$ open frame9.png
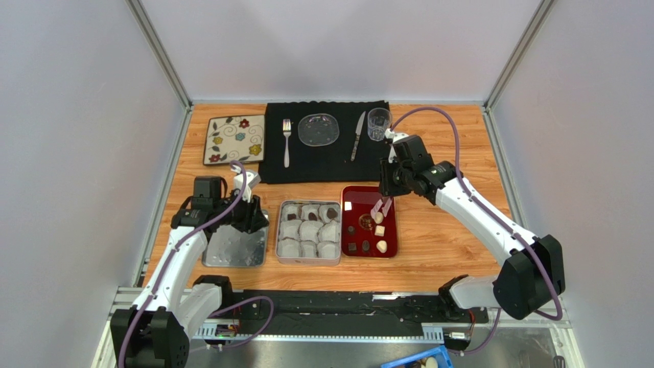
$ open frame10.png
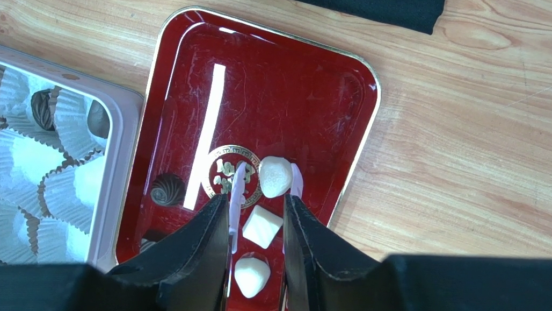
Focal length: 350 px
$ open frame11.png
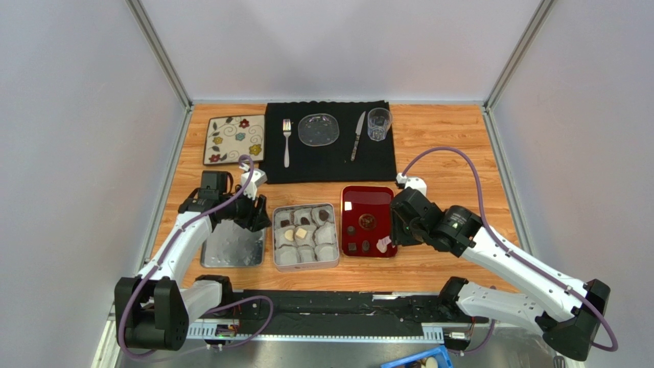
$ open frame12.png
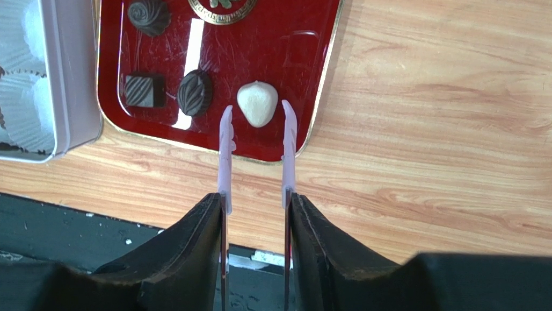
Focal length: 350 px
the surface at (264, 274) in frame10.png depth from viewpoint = 291 millimeters
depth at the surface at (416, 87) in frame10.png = 258 millimeters
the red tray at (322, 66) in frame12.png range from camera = 244 millimeters
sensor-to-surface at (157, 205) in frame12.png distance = 305 millimeters
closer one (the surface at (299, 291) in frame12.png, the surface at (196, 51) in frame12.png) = The surface at (299, 291) in frame12.png
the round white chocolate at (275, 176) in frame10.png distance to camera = 269 millimeters
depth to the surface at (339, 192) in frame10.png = 262 millimeters
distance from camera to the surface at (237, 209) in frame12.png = 300 millimeters
